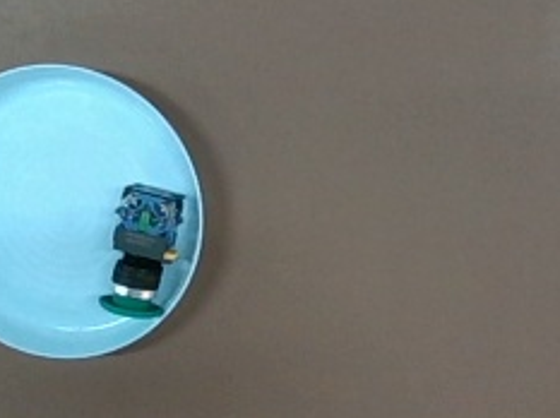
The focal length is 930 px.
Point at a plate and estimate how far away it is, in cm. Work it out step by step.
Position in the image: (32, 157)
Endpoints: (60, 66), (60, 356)
Size in the image = 356 - 66 = 290 px
Actual size: about 18.4 cm
Distance from the camera = focal length * actual size / size in the image = 930 * 18.4 / 290 = 59.0 cm
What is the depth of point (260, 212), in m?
0.58
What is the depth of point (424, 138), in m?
0.57
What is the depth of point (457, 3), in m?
0.55
